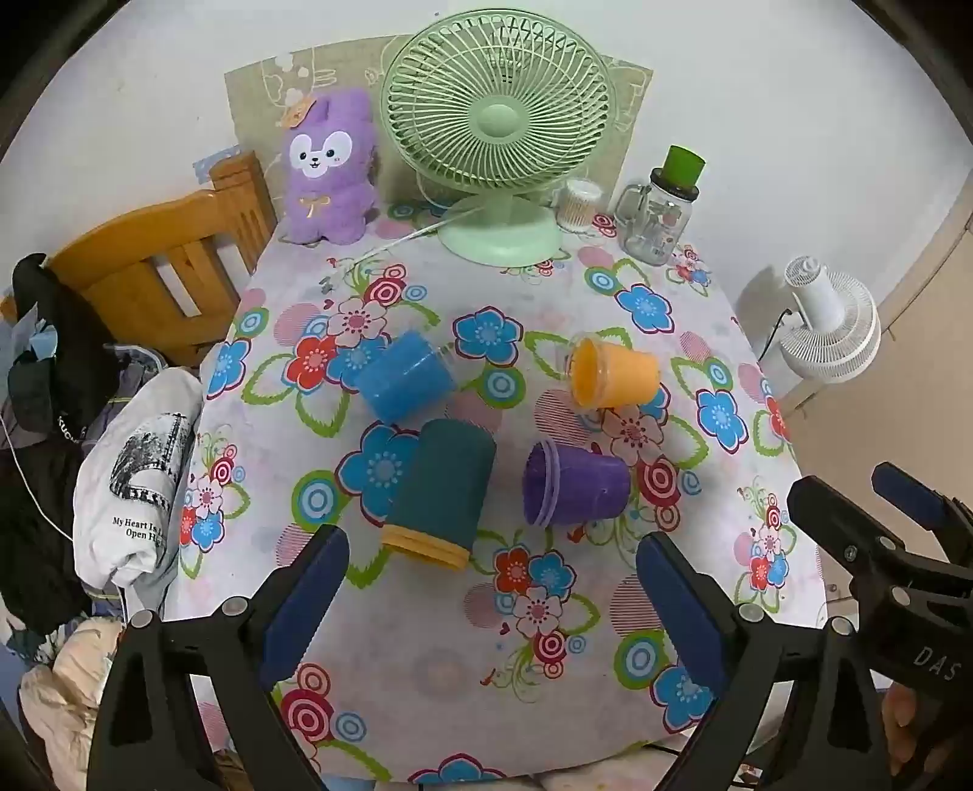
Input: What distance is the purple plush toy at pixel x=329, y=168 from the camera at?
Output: 358 millimetres
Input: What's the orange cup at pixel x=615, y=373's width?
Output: 60 millimetres
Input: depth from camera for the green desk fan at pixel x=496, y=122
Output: 243 millimetres
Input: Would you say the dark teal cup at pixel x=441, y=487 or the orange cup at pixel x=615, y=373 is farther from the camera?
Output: the orange cup
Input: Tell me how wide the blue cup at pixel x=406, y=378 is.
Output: 72 millimetres
